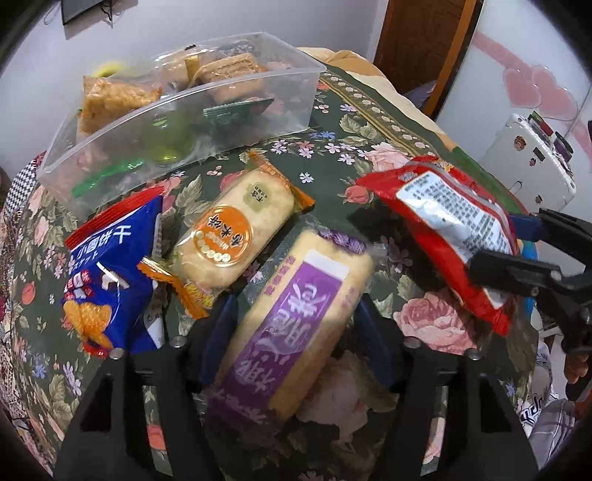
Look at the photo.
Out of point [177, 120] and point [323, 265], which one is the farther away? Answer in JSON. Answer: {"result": "point [177, 120]"}
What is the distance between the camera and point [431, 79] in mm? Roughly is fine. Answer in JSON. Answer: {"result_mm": 1233}
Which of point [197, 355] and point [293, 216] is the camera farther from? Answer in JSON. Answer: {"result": "point [293, 216]"}
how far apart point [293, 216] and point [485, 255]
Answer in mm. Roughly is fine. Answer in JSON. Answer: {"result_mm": 113}
